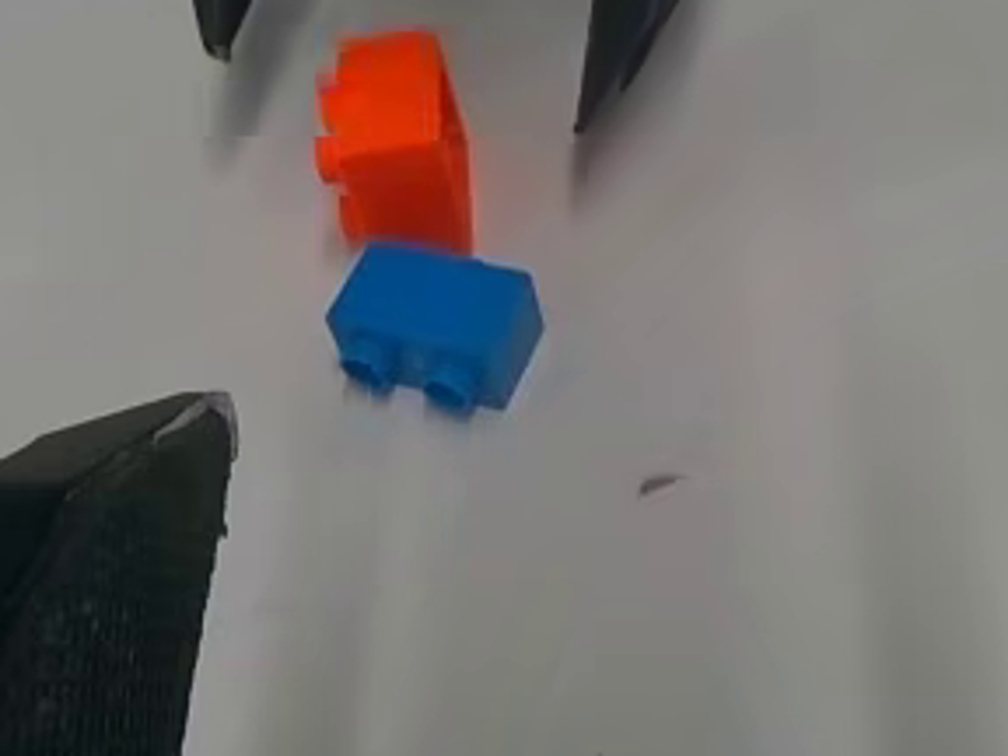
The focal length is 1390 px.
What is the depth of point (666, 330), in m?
0.239
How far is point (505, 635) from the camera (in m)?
0.209
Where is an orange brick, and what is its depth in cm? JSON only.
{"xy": [397, 148], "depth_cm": 23.2}
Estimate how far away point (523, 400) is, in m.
0.234
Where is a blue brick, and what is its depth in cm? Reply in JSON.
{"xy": [428, 320], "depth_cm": 22.9}
